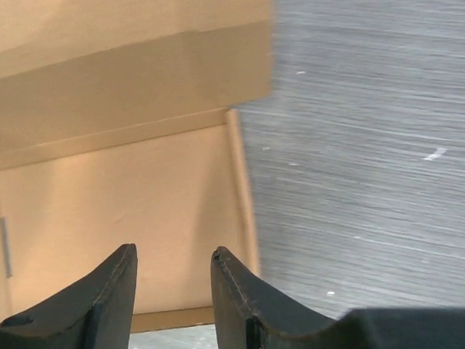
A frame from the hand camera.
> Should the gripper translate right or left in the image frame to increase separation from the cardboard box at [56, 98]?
right
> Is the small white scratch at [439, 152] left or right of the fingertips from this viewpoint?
right
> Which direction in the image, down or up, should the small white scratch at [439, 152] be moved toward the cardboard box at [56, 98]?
up
